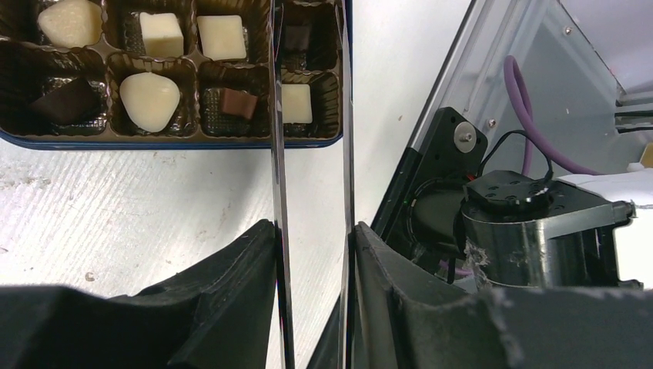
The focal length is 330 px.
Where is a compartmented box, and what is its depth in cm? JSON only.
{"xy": [41, 67], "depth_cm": 17.2}
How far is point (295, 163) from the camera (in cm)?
26.1
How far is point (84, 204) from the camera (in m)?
0.204
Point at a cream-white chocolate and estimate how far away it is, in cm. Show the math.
Location: (150, 95)
Endpoints: (134, 123), (159, 75)
Size in the image = sqrt((159 - 134)**2 + (123 - 75)**2) = 54 px
Actual size ~ 3.2 cm
Depth = focal length * actual size / size in the image = 330 * 3.2 / 54 = 19.6 cm
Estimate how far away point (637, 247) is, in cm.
17.6
